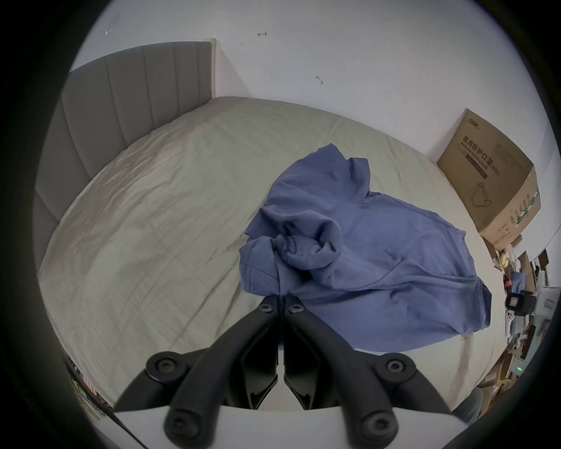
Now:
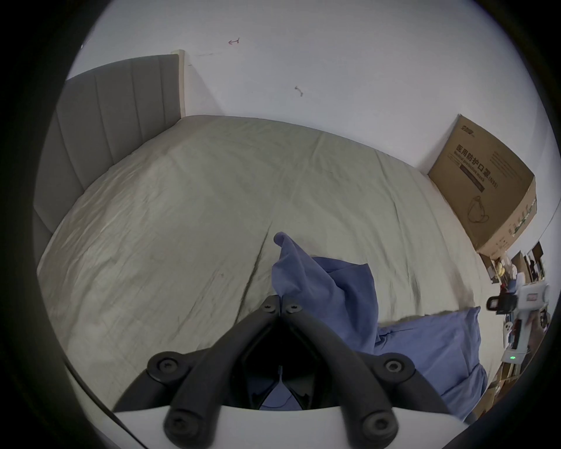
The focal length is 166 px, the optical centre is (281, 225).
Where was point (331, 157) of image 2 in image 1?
[346, 134]
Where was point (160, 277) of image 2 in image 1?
[215, 191]
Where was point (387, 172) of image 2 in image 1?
[395, 152]
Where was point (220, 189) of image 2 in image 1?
[259, 145]
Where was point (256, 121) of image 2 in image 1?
[281, 103]
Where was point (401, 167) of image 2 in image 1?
[410, 152]
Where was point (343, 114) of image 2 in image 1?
[358, 102]
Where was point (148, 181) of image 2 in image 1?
[196, 138]
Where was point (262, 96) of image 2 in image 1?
[287, 82]
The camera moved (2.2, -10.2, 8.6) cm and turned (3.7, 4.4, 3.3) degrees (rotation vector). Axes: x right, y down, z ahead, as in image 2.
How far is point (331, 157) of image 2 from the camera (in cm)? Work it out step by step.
Same point in image 1: (346, 134)
Lens distortion: too large to triangulate
Depth ≈ 49.0 cm
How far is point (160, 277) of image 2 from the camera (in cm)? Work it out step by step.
Same point in image 1: (215, 191)
Lens distortion: too large to triangulate
Depth ≈ 17.5 cm
